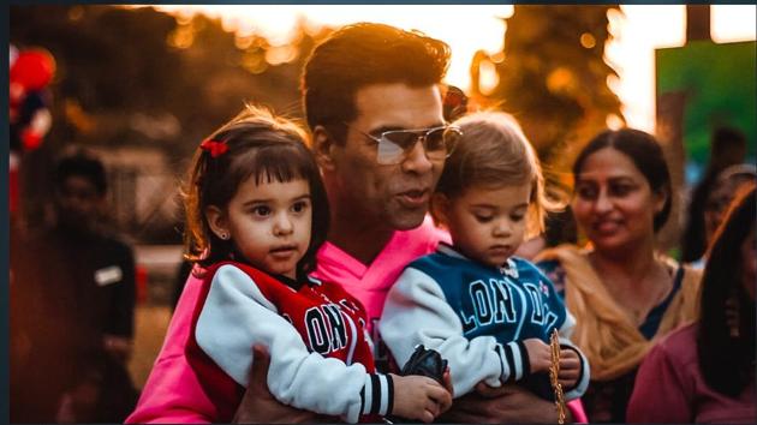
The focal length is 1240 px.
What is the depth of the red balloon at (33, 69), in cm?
699.6
